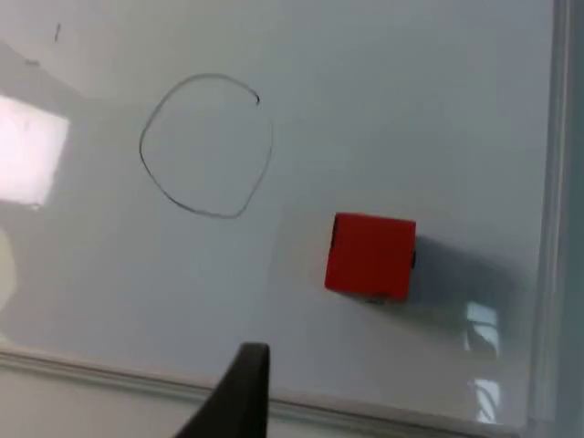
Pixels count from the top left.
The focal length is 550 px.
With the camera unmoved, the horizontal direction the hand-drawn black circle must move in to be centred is right.
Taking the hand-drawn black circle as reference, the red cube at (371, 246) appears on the right side in the photo.
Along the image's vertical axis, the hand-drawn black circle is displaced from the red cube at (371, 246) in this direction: up.
